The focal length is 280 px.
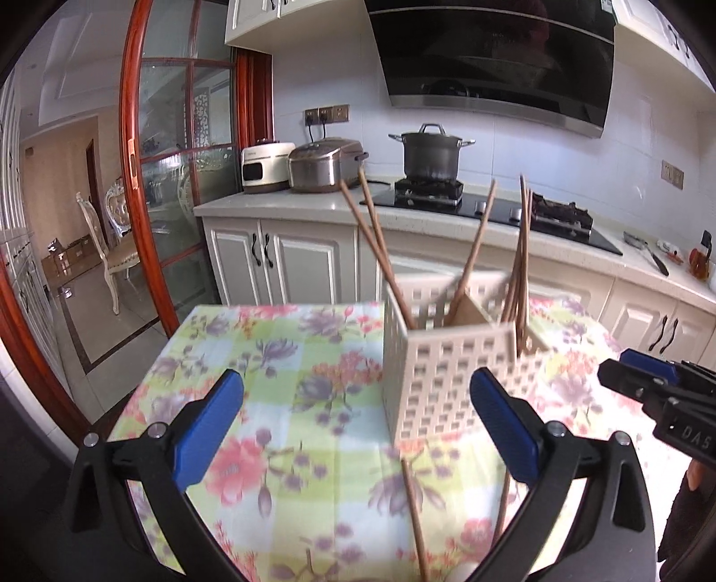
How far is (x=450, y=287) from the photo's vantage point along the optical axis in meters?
0.246

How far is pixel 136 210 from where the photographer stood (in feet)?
2.765

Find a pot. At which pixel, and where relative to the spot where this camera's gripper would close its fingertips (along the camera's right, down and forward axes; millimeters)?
(432, 149), offset (236, -489, 628)

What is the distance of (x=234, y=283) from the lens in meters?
1.152

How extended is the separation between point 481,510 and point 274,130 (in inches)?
68.27

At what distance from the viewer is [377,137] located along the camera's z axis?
3.757 feet

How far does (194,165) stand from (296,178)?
2.086 feet

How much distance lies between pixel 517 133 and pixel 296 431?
4.122 ft

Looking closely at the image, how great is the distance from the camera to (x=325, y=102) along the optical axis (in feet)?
3.774

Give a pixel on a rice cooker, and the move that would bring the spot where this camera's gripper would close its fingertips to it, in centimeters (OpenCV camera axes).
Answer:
[324, 163], offset (-12.0, -52.2, 80.7)

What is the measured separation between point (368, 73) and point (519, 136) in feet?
2.428

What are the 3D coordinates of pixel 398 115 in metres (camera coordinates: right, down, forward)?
(0.189, -0.810, 1.049)

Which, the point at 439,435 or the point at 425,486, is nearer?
the point at 425,486

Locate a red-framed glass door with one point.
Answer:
(148, 178)

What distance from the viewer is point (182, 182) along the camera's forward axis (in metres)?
1.081

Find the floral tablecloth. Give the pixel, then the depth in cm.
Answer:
(278, 358), 36.4 cm

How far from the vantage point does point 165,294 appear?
1.077 m

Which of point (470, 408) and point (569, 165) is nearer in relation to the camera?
point (470, 408)

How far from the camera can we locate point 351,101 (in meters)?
1.101

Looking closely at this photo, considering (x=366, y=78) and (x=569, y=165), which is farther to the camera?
(x=366, y=78)

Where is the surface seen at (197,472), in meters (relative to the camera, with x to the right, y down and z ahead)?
(-0.050, 0.056, 0.063)

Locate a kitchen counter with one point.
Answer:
[286, 201]

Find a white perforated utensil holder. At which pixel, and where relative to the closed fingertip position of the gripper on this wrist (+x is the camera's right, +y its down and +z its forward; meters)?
(442,371), offset (0.064, 0.022, 0.061)
